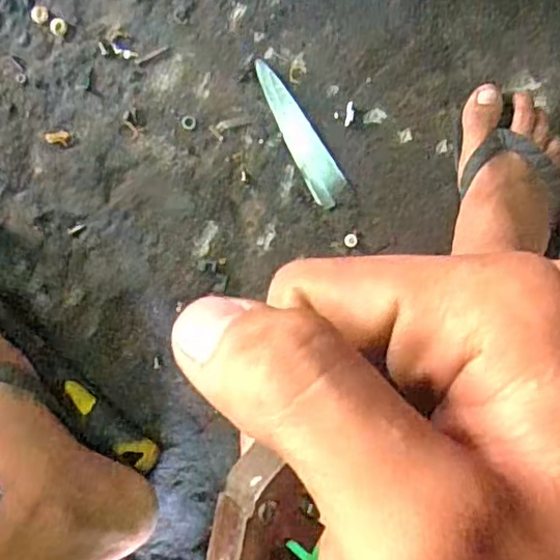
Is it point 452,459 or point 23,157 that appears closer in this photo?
point 452,459

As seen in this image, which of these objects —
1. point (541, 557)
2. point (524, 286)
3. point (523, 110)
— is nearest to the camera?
point (541, 557)

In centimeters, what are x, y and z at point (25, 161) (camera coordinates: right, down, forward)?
(-22.3, -10.4, 56.3)

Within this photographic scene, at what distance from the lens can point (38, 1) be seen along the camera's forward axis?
0.570m

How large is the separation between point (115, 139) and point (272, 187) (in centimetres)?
14.4

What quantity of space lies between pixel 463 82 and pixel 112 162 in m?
0.327

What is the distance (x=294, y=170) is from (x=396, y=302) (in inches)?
18.38

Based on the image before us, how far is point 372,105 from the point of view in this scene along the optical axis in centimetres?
58.3

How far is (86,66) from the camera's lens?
0.571m

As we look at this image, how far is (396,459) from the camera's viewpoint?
0.092m

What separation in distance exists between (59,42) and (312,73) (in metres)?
0.227

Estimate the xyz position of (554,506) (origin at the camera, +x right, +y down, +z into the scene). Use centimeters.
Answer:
(4.1, 3.4, 9.5)

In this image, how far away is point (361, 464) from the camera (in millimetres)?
92

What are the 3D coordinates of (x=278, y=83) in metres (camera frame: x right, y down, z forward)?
(-0.001, -0.176, 0.574)

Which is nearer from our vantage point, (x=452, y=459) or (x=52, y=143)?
(x=452, y=459)

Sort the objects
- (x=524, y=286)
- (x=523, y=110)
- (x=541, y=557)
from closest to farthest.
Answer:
(x=541, y=557) → (x=524, y=286) → (x=523, y=110)

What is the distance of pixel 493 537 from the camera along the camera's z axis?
89mm

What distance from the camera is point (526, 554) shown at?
0.091 metres

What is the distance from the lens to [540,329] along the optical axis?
108 mm

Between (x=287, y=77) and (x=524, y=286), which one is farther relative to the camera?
(x=287, y=77)

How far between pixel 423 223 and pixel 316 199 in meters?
0.101

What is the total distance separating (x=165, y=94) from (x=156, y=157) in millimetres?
56

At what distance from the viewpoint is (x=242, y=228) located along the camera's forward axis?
0.578m
